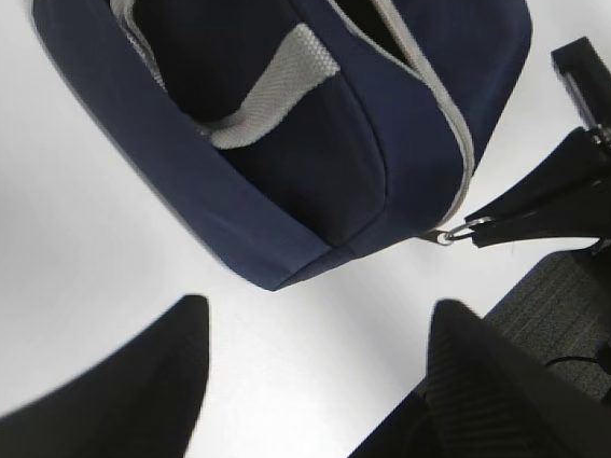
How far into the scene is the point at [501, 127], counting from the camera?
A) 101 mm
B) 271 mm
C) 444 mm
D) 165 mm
C
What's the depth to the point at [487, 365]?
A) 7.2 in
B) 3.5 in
B
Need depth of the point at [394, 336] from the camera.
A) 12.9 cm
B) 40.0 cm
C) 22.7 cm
B
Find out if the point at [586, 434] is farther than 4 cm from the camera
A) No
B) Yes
B
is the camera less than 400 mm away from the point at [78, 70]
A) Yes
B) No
A
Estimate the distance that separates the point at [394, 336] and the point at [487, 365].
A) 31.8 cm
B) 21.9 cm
A
